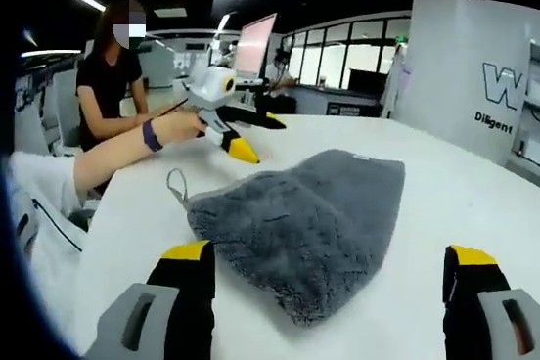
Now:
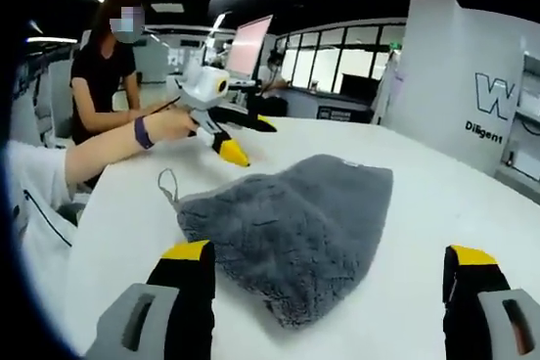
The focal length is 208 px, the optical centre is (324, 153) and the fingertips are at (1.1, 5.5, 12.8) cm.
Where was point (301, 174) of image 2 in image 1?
[312, 170]
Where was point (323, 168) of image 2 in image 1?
[334, 163]
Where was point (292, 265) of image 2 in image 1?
[304, 260]
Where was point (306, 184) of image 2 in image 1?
[317, 179]
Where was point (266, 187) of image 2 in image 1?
[277, 183]
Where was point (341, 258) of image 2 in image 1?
[354, 252]
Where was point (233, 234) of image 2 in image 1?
[243, 231]
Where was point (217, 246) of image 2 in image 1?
[223, 244]
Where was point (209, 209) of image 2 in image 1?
[219, 207]
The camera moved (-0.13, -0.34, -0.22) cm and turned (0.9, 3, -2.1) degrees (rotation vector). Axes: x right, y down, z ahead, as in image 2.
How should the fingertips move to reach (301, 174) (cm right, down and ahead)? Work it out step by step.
In image 1: (312, 170)
Lens distortion: small
With the camera's turn undone = (312, 170) rotated by (-0.9, -3, 2.1) degrees = (300, 173)
Shift in x = 300 − 301 = -1 px, too small to triangulate
Depth ≈ 32.9 cm
Right of the camera = (x − centre x) × depth ÷ focal length = (301 − 324) × 32.9 ÷ 208 = -3.6 cm
Down from the camera = (y − centre y) × depth ÷ focal length = (174 − 153) × 32.9 ÷ 208 = 3.3 cm
From the fingertips = (right, down, depth) − fingertips = (-3.6, 3.3, 32.9) − (1.1, 5.5, 12.8) = (-4.7, -2.2, 20.1) cm
Between the fingers? no
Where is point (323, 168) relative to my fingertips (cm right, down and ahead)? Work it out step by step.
In image 1: (334, 163)
Lens distortion: small
With the camera's turn undone = (334, 163) rotated by (-0.9, -3, 2.1) degrees = (323, 166)
Shift in y = 166 − 168 = -2 px, too small to triangulate
Depth ≈ 36.3 cm
Right of the camera = (x − centre x) × depth ÷ focal length = (323 − 324) × 36.3 ÷ 208 = -0.2 cm
Down from the camera = (y − centre y) × depth ÷ focal length = (168 − 153) × 36.3 ÷ 208 = 2.6 cm
From the fingertips = (right, down, depth) − fingertips = (-0.2, 2.6, 36.3) − (1.1, 5.5, 12.8) = (-1.3, -2.9, 23.5) cm
Between the fingers? no
